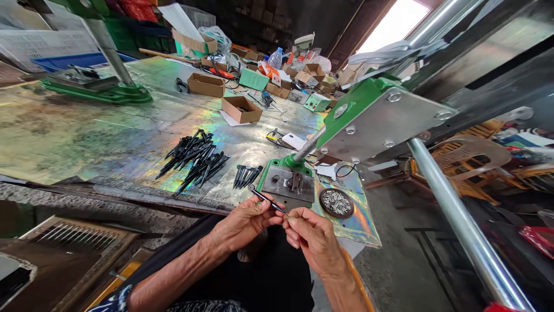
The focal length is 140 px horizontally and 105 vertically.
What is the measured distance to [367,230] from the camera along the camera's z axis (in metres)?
0.411

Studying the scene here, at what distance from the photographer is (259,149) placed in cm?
51.9

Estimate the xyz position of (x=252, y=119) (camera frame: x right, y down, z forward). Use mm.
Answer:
(-91, -216, 611)

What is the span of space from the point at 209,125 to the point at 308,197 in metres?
0.485

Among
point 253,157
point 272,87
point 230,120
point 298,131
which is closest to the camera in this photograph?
point 253,157

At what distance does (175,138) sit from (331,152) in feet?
1.549

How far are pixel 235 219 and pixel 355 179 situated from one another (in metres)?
0.543

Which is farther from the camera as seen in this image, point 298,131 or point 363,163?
point 363,163

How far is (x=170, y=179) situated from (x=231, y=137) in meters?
0.263

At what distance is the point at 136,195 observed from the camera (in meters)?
0.309

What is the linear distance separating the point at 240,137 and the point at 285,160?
0.716 ft

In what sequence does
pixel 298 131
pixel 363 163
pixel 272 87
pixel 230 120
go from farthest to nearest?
pixel 363 163, pixel 272 87, pixel 298 131, pixel 230 120

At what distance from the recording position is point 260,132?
0.589m

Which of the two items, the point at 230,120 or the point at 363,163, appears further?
the point at 363,163

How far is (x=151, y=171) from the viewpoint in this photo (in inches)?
13.84

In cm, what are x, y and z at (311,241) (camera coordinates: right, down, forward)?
(5.1, 14.9, 17.9)

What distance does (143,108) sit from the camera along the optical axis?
1.623 feet

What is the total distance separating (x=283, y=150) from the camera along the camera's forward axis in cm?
54.4

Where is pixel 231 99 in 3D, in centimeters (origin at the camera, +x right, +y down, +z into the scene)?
(-19.8, -35.9, 64.1)

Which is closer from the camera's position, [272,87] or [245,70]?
[245,70]

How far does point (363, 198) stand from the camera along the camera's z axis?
0.498 metres

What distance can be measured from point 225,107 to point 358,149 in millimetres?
570

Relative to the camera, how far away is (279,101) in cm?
85.3
